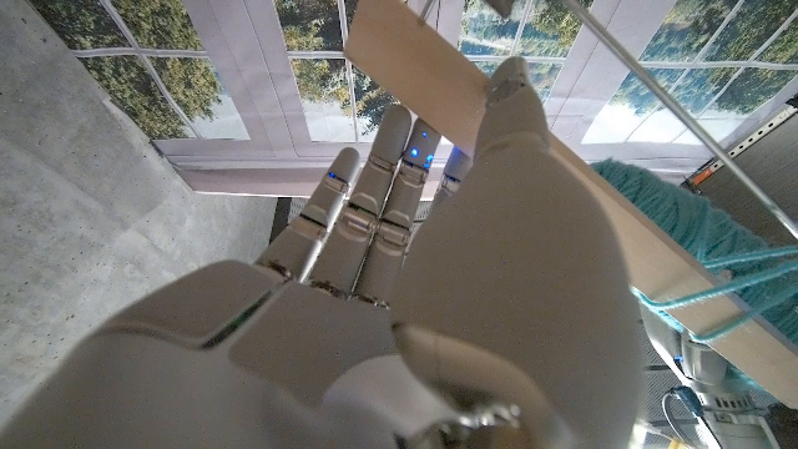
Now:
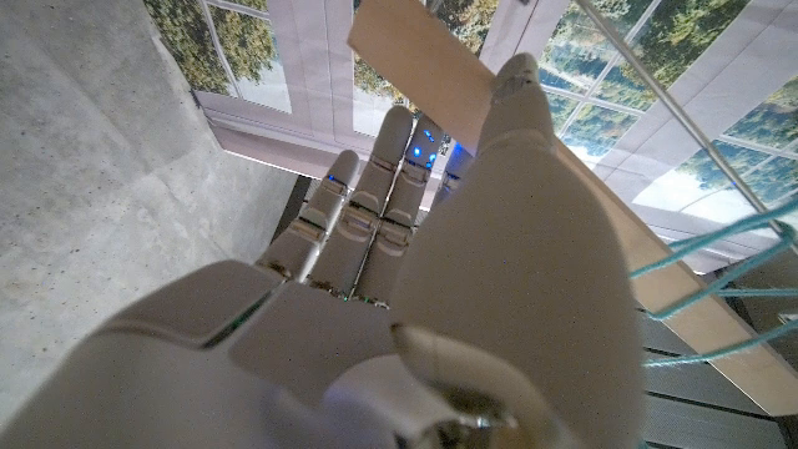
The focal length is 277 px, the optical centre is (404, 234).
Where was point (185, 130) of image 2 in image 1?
[153, 181]
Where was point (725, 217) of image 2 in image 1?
[665, 136]
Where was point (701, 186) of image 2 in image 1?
[636, 113]
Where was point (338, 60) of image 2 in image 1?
[280, 79]
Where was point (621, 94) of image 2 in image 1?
[540, 46]
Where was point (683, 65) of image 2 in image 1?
[585, 8]
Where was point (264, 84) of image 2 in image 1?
[218, 118]
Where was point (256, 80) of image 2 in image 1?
[209, 116]
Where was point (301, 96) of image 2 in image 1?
[255, 121]
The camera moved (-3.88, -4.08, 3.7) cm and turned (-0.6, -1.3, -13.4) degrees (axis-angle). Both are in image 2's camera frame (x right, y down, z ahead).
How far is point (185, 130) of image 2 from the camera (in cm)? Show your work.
Match in image 1: (153, 181)
Lens distortion: small
Without the rotation = (153, 181) rotated by (0.6, 1.3, 13.4) degrees = (182, 124)
Disparity in y = 124 - 130 = -6 px, too small to triangulate
Depth by eye ≈ 75.1 cm
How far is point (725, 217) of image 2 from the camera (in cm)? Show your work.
Match in image 1: (665, 136)
Lens distortion: small
Without the rotation = (665, 136) rotated by (0.6, 1.3, 13.4) degrees = (694, 196)
Disparity in x = 694 - 725 = -31 px
Pixels from centre = 694 - 404 = 290 px
Depth = (focal length * move right - pixels from centre * move ahead) / disparity = (277 * (-3.88) - 290 * 3.7) / (-31) = (-1074.76 - 1073) / (-31) = -2147.76 / (-31) = 69.3 cm
